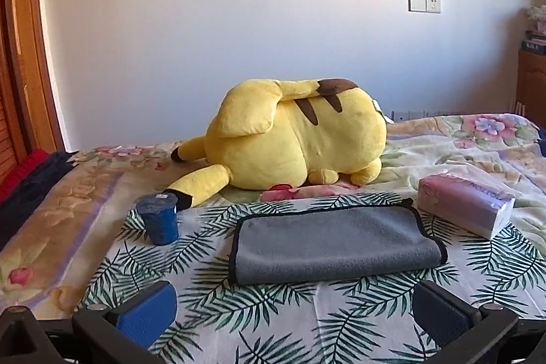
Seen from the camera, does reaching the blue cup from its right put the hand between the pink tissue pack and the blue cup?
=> Yes.
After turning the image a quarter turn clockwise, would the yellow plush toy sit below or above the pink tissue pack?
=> Above.
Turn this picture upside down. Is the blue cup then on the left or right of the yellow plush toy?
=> Right.
